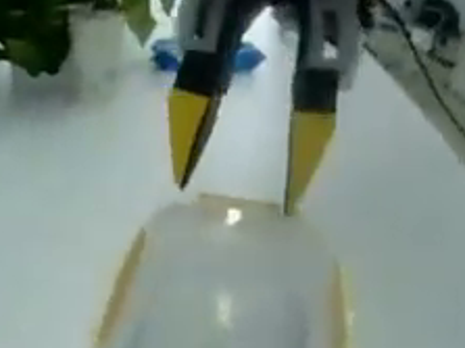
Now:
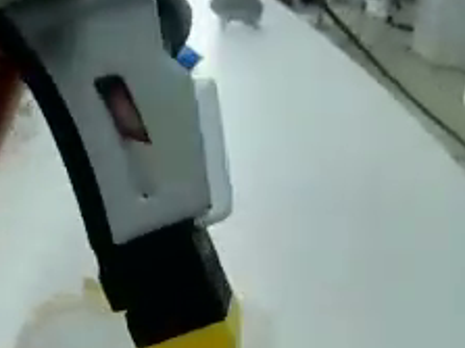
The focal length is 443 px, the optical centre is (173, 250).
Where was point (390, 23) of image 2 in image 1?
[432, 57]
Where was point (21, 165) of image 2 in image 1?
[105, 119]
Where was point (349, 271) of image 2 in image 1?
[381, 239]
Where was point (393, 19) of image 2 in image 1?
[435, 53]
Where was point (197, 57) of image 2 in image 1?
[261, 55]
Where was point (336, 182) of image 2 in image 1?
[375, 174]
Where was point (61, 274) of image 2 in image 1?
[147, 205]
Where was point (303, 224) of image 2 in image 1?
[346, 199]
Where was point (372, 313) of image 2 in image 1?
[397, 271]
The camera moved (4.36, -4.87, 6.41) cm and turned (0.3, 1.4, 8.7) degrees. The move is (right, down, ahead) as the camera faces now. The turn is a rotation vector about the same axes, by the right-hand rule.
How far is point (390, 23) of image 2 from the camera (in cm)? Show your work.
Same point in image 1: (432, 57)
Lens distortion: too large to triangulate
Depth: about 332.3 cm
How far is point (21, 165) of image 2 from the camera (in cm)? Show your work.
Same point in image 1: (105, 119)
Lens distortion: too large to triangulate
Depth: about 44.1 cm
